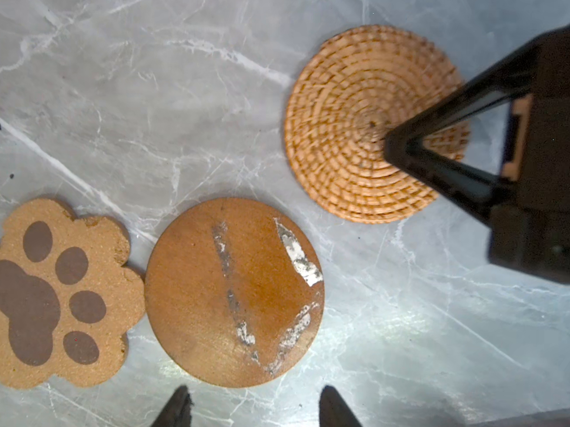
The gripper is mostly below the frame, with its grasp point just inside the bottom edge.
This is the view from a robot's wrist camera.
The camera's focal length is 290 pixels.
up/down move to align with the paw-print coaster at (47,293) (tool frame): 2.7 centimetres down
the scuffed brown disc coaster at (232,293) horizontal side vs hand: Left
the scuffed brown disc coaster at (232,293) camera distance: 17.6 centimetres
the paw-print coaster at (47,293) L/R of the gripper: Left
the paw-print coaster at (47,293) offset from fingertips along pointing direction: 9.5 centimetres
